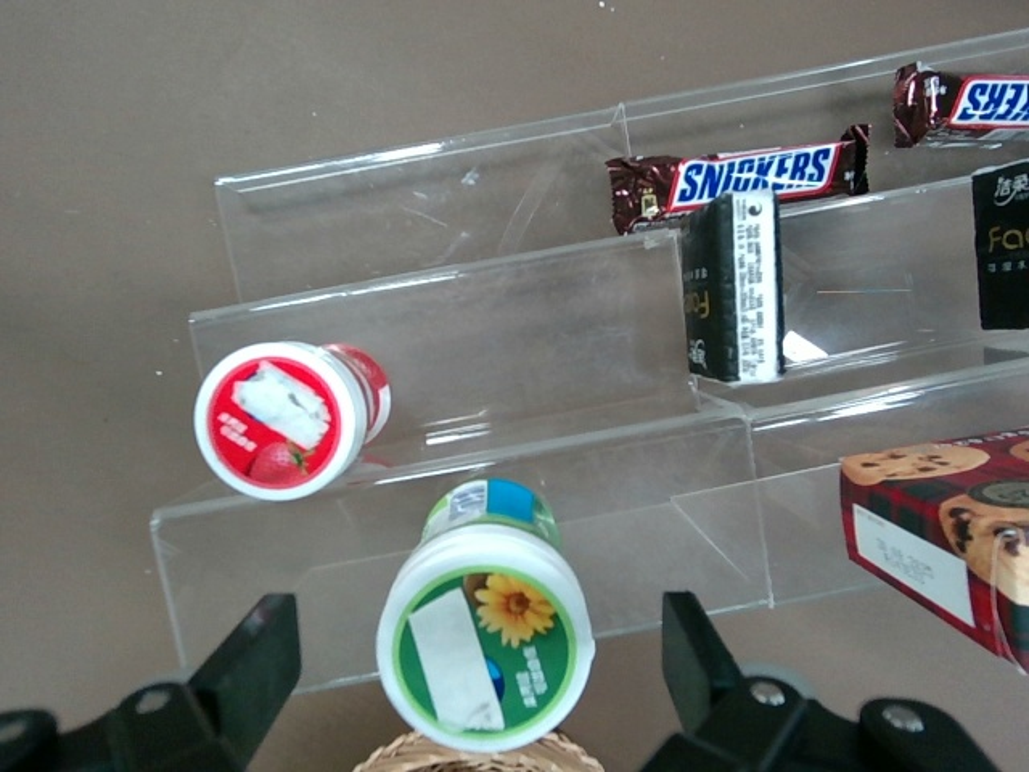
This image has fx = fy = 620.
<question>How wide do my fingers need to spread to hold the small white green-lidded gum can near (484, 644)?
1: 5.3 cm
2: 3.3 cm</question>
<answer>1</answer>
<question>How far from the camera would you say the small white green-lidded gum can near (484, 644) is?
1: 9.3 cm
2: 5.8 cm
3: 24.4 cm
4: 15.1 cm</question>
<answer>4</answer>
